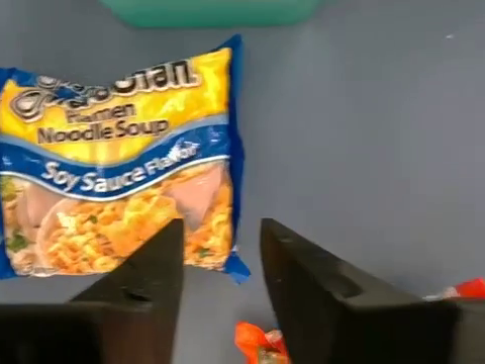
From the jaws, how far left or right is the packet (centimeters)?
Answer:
Left by 4.8 cm
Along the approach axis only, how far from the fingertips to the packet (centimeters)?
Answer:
5.5 cm
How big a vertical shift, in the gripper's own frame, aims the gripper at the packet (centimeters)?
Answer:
Up by 0.9 cm
